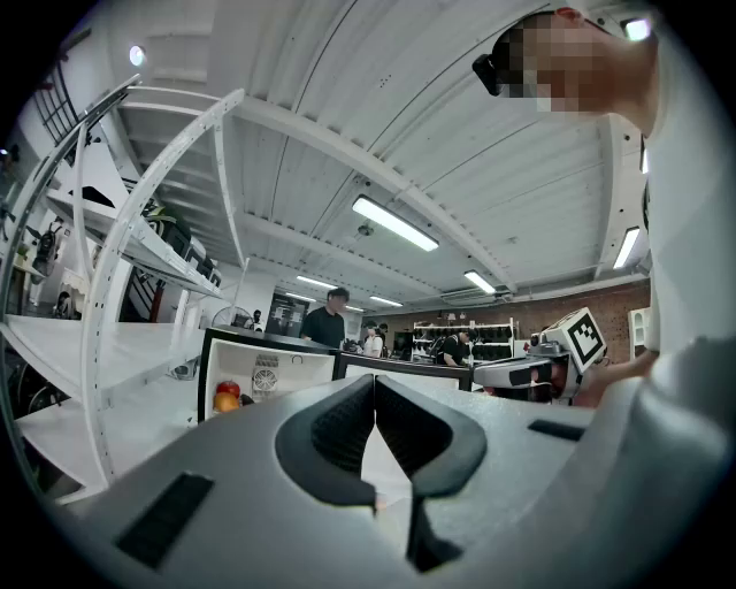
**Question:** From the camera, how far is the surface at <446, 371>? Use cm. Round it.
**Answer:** 44

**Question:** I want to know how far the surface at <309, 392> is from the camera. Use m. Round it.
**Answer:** 0.08

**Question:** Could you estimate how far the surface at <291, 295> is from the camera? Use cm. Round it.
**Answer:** 467

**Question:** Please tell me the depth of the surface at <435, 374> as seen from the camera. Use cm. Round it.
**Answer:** 45

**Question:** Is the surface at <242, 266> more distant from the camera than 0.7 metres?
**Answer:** yes

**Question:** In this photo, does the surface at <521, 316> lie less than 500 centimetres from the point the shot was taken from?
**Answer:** yes

